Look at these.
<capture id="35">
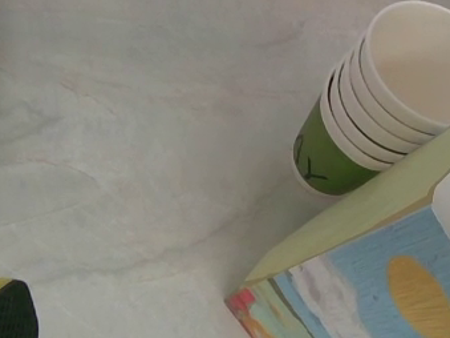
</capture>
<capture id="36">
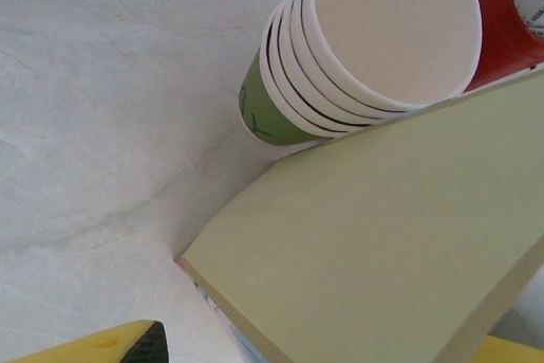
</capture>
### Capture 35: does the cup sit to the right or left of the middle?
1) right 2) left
1) right

